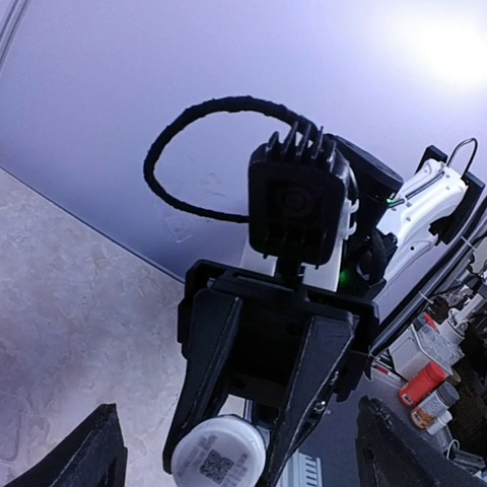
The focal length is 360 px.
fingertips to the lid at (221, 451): 1 cm
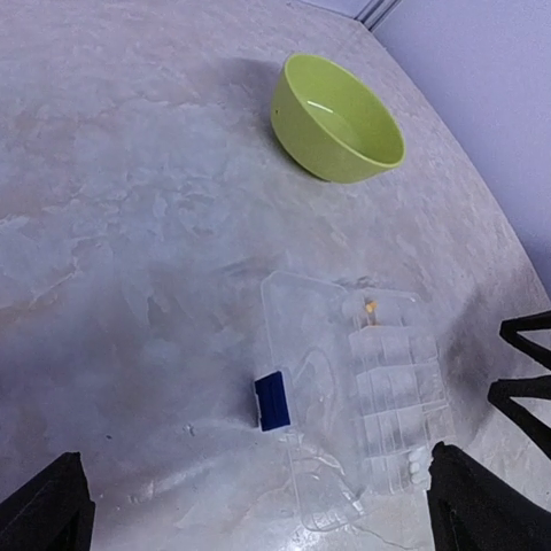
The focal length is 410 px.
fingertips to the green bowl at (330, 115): 30 cm
